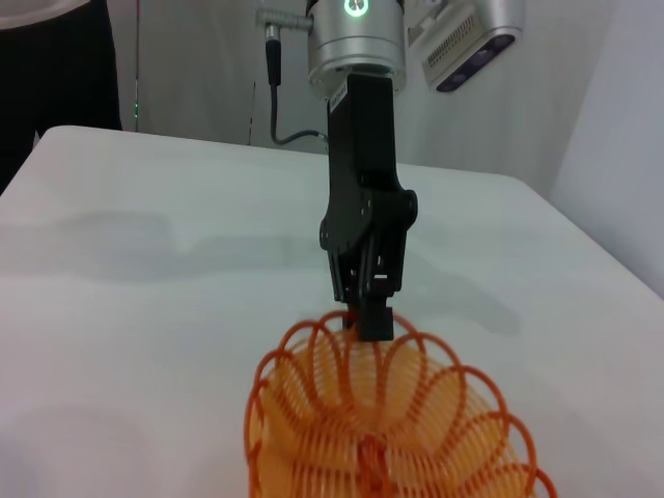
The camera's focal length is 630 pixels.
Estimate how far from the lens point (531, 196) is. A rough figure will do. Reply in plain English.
The distance between the lens and point (531, 196) is 33 in.
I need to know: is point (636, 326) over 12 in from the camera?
Yes.
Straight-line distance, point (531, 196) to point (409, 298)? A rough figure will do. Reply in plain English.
As the crow flies, point (531, 196) to point (409, 298) is 15 in.
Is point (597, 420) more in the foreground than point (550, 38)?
Yes.
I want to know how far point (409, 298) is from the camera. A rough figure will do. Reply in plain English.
From where the picture was taken, point (409, 298) is about 21 in away.
